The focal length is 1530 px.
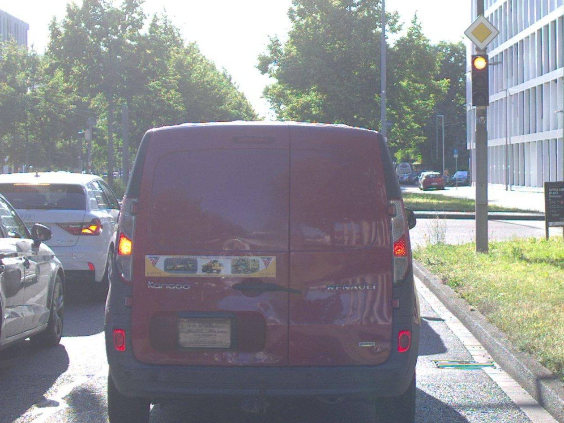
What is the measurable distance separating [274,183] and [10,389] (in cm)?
324

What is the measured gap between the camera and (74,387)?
34.9 feet

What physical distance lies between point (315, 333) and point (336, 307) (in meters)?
0.18

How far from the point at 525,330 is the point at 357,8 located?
5593 cm

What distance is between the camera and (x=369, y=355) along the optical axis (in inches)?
324

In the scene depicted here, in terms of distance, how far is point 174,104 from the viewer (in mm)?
77817

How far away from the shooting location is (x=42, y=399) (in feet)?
33.4

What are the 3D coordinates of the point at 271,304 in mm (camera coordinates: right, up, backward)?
(-55, -493, -8228)

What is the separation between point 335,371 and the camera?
324 inches

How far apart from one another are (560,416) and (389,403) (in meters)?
1.75

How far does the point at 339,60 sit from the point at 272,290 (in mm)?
59905

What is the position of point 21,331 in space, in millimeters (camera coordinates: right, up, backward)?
(-1877, -861, -11132)

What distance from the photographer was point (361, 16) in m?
68.0

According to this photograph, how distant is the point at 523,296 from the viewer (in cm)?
1623

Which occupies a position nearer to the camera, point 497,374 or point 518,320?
point 497,374

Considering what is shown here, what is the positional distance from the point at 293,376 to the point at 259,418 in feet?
0.97

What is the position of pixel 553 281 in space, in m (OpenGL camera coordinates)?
(3.24, -0.83, -18.24)

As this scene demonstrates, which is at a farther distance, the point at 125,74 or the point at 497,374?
the point at 125,74

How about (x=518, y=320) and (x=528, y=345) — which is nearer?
(x=528, y=345)

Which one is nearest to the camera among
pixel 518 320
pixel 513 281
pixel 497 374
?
pixel 497 374

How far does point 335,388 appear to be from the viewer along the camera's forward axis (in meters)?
8.14

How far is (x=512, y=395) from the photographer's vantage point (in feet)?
34.8

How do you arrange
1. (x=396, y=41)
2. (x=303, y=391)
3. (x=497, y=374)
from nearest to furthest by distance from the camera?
1. (x=303, y=391)
2. (x=497, y=374)
3. (x=396, y=41)
